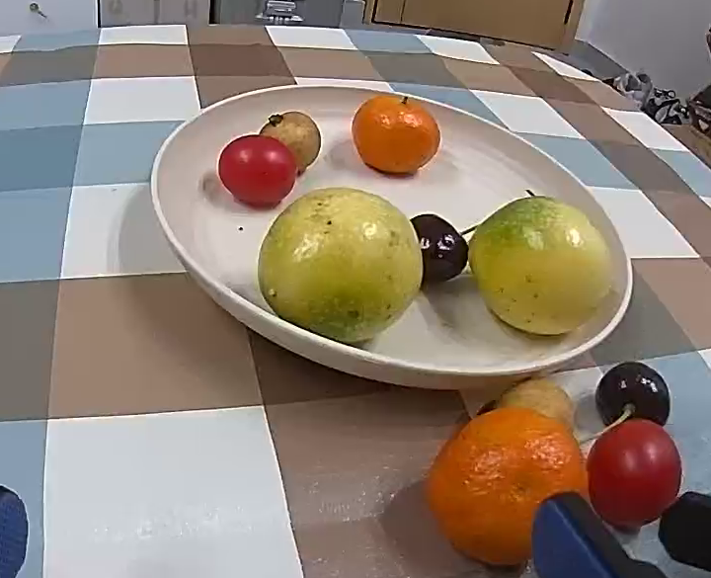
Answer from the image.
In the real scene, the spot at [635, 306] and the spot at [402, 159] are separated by 14.9 cm, point to point.
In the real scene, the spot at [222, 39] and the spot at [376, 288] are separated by 37.4 cm, point to point.
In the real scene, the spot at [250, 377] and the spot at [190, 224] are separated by 8.6 cm, point to point.
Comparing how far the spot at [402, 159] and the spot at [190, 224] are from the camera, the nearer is the spot at [190, 224].
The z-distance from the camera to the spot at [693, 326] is 30.0 cm.
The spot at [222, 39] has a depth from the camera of 48.3 cm.
